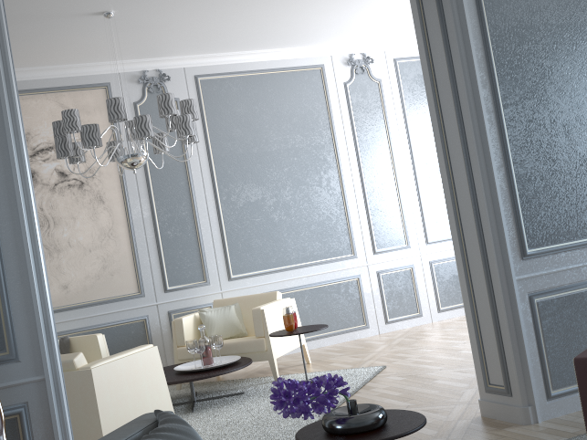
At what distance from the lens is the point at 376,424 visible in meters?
2.48

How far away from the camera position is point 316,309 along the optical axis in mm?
7397

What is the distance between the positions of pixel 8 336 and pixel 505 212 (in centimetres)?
227

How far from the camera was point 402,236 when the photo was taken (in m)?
7.84

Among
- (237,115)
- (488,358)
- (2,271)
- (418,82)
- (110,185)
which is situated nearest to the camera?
(2,271)

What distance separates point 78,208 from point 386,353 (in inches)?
109

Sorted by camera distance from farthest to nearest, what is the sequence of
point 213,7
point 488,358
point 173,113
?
1. point 213,7
2. point 173,113
3. point 488,358

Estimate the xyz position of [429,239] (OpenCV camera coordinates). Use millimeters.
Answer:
(1310, 190, 7961)

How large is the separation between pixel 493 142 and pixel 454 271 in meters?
4.36

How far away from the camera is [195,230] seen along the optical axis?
699 centimetres

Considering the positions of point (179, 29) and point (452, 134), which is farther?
point (179, 29)

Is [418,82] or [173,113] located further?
[418,82]

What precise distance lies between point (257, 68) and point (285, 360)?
2.63m

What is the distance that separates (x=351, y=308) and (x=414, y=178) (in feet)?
4.70

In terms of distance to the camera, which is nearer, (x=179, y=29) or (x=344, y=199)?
(x=179, y=29)

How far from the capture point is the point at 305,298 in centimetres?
736

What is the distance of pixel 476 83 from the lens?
12.5 feet

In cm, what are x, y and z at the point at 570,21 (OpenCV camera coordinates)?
(135, -97, 408)

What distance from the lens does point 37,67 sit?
255 inches

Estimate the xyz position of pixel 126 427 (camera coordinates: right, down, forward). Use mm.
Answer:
(-350, 436, 1675)

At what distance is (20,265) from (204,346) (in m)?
2.68

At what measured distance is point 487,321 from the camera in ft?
12.9

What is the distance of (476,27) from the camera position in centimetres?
385
